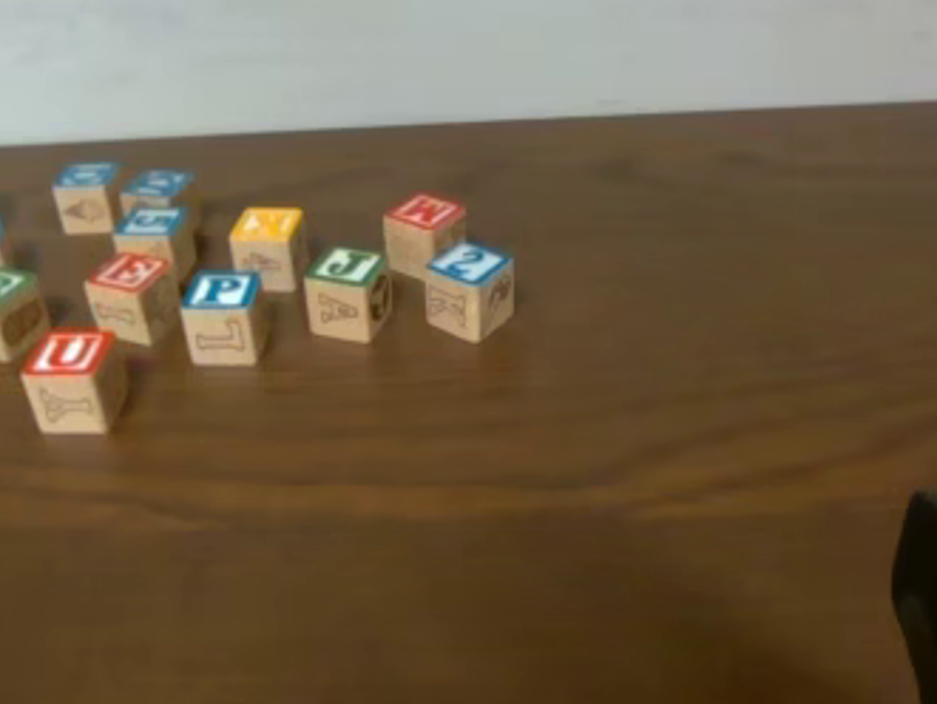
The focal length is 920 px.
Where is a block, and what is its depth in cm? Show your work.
Pixel: (72, 373)
Opposite edges: (24, 381), (126, 381)
Apparent size = 126 − 24 = 102 px
Actual size ≈ 3.9 cm
Depth = focal length × actual size / apparent size = 920 × 3.9 / 102 = 35.2 cm
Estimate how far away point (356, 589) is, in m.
0.30
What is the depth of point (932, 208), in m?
0.48
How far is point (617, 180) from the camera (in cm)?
53.4
